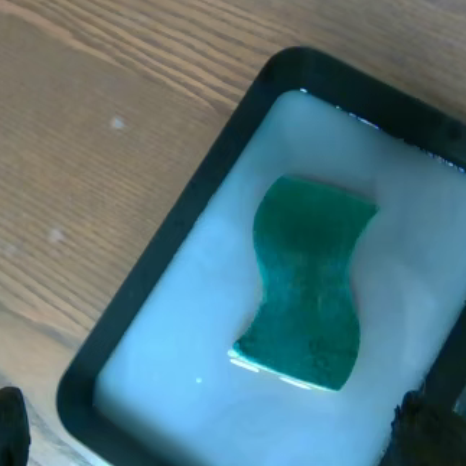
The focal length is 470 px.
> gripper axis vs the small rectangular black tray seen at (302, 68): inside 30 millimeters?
No
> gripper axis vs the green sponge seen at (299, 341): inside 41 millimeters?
No
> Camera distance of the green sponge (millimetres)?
Approximately 262 millimeters
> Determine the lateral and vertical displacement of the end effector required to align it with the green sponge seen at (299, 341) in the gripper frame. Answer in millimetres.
Right by 49 millimeters, down by 90 millimeters
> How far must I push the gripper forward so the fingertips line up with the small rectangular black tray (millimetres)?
Approximately 247 millimeters
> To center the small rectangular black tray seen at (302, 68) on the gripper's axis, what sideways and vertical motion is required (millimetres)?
Right by 57 millimeters, up by 44 millimeters
